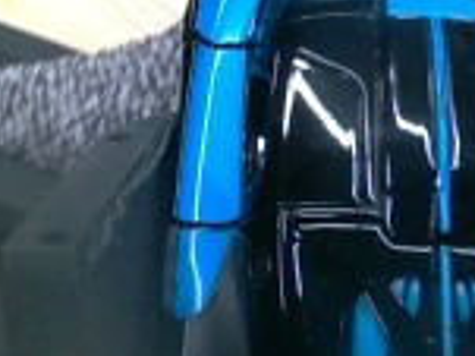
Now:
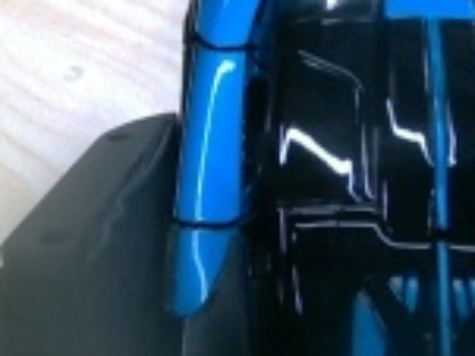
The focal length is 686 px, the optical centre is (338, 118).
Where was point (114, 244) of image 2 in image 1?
on the gripper
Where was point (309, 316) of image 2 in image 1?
moved
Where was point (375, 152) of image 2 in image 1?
moved
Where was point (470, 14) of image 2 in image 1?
moved
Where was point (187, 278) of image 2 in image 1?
moved
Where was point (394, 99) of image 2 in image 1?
moved
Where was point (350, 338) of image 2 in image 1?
moved
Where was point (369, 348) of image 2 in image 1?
moved
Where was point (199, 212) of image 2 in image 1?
moved
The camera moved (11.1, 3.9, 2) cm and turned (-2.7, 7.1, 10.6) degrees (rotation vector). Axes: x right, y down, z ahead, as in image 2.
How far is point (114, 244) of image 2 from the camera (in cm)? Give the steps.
Same point in image 1: it moves with the camera, so can't triangulate
Estimated depth ≈ 6.7 cm
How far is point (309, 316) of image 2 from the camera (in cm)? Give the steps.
Same point in image 1: it moved, so can't triangulate
Estimated depth ≈ 6.9 cm
